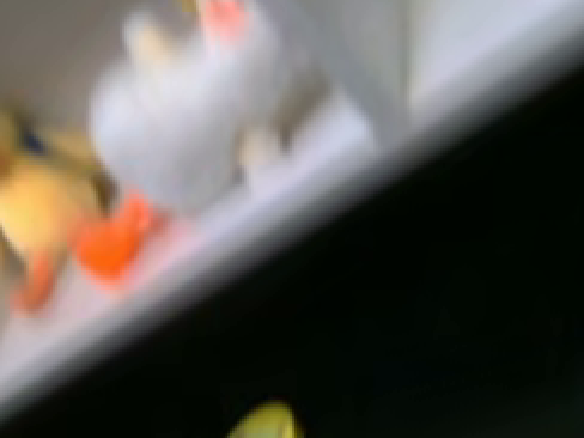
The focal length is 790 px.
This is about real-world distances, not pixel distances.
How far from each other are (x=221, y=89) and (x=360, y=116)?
0.191ft

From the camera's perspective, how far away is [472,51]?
290 mm

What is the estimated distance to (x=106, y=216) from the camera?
484 mm

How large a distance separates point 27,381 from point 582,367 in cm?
29.5

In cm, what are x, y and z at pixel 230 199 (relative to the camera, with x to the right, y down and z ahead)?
(-2.8, -0.8, 35.6)

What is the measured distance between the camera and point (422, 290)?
384 mm

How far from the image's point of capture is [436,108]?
0.958 feet

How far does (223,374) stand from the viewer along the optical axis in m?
0.46

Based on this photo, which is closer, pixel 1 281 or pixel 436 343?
pixel 436 343

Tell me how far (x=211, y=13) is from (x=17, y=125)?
219 millimetres

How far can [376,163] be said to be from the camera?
30.7 centimetres

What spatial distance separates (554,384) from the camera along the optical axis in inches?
11.48

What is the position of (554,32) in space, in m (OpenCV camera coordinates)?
(0.084, -0.059, 0.269)

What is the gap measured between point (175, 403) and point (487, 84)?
0.931ft

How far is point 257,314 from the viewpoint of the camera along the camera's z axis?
48.1cm

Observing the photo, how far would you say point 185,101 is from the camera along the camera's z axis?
32.8 centimetres

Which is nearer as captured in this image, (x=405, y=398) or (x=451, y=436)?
(x=451, y=436)

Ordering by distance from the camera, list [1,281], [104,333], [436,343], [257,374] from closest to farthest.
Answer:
1. [436,343]
2. [104,333]
3. [257,374]
4. [1,281]

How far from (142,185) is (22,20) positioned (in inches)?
7.20

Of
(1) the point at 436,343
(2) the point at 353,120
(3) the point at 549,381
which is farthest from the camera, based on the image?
(1) the point at 436,343

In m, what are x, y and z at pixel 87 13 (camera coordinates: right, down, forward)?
(-0.121, -0.121, 0.465)

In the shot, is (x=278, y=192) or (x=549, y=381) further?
(x=278, y=192)

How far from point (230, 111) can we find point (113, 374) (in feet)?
1.00
